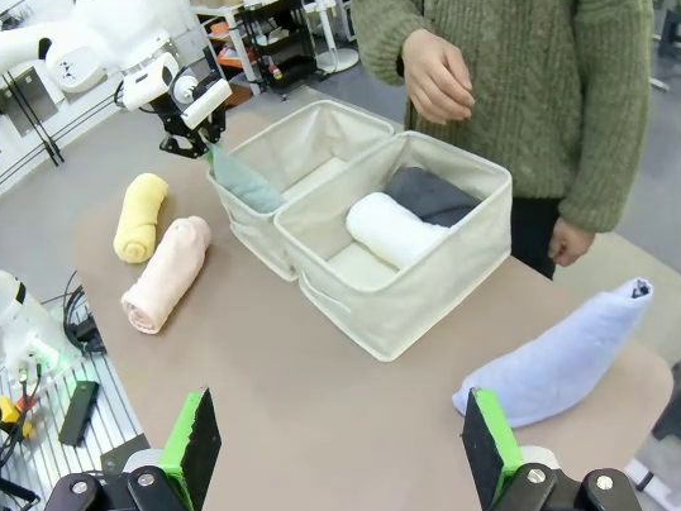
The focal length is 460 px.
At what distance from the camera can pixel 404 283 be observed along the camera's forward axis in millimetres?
529

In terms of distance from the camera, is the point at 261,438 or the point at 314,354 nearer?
the point at 261,438

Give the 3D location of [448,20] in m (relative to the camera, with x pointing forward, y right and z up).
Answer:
(0.602, 0.159, 0.345)

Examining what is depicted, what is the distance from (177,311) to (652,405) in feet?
2.454

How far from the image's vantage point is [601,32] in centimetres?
46.6

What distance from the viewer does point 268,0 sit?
2849 mm

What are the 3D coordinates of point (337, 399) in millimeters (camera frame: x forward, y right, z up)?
(588, -4, -190)

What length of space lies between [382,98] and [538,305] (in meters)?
2.523

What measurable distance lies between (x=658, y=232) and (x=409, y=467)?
74.78 inches

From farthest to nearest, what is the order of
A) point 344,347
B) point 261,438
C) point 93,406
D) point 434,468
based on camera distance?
1. point 93,406
2. point 344,347
3. point 261,438
4. point 434,468

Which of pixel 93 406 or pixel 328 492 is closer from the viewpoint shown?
pixel 328 492

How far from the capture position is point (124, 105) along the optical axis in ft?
1.862

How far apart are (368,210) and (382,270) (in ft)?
0.312

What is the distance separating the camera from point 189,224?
2.601ft

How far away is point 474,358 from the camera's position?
582 mm

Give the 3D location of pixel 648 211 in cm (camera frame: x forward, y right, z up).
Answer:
(184.1, 146.7, 22.3)

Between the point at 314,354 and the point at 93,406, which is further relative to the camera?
the point at 93,406

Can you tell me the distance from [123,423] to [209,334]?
30.9 cm

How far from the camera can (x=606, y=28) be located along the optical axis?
1.497ft

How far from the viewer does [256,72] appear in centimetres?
323.6

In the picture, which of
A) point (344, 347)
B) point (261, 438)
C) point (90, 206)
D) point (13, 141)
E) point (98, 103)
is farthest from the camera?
point (98, 103)

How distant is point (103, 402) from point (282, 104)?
266.1cm

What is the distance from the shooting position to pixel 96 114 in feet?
12.738
